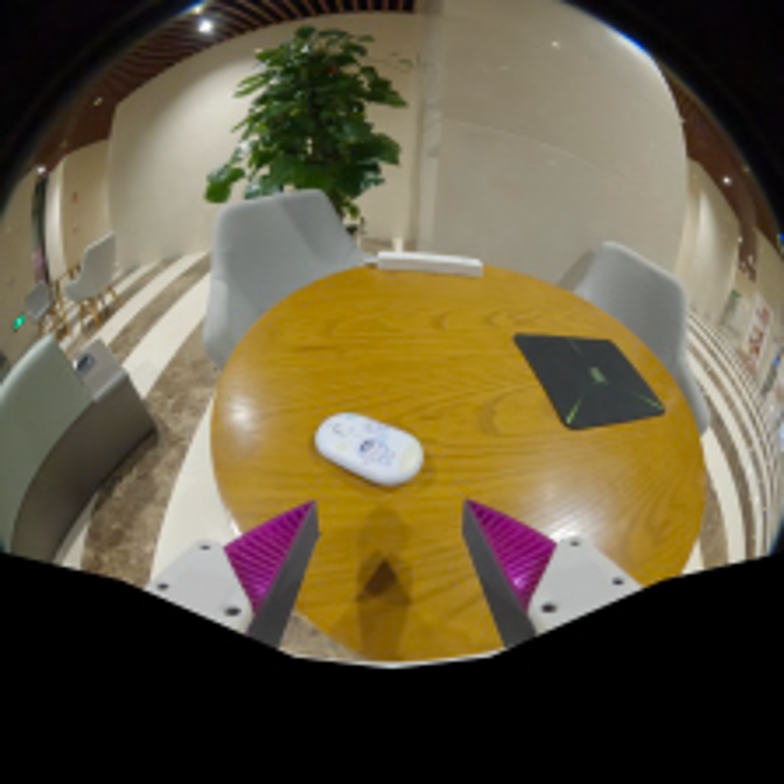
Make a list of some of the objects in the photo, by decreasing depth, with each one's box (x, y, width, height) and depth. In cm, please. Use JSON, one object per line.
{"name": "gray chair", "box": [203, 189, 168, 179], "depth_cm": 99.2}
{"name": "black mouse pad", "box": [514, 332, 151, 98], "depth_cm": 39.0}

